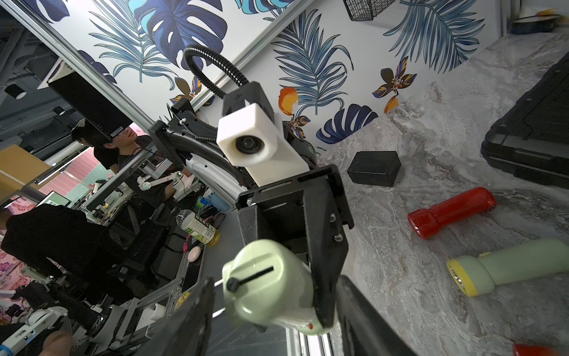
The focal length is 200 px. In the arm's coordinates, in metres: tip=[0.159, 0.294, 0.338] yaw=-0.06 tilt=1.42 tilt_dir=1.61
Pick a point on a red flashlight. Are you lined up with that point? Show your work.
Red flashlight: at (473, 202)
Spot straight below the gripper: (277, 287)
Error right in the picture ≈ 0.197 m
Error up in the picture ≈ 0.195 m
Picture right, in the arm's axes = (cos(yaw), sin(yaw)) = (cos(-0.06), sin(-0.06)) = (0.998, -0.060)
Picture up, in the arm's axes = (-sin(yaw), cos(yaw)) = (0.060, 0.998)
Move = error right × picture right + error up × picture up = 0.197 × (0.998, -0.060) + 0.195 × (0.060, 0.998) = (0.208, 0.183) m
Target = tip + move = (0.159, 0.294) + (0.208, 0.183) = (0.367, 0.477) m
Length of the move = √(0.208² + 0.183²) = 0.277 m
Lined up (within 0.02 m)? 0.277 ≥ 0.02, so no
